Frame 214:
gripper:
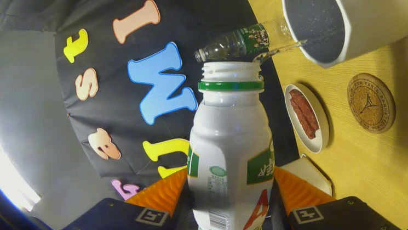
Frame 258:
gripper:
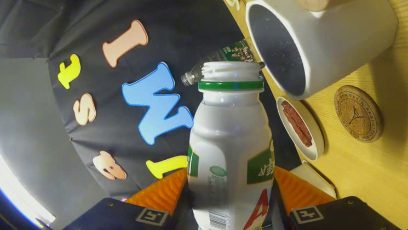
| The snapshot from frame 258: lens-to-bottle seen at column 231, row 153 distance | 9.2 cm |
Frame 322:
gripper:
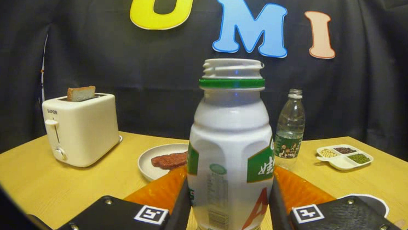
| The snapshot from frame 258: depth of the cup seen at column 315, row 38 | 6.1 cm |
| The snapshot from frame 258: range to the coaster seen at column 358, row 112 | 15.6 cm |
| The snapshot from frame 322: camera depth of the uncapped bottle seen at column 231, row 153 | 9.1 cm |
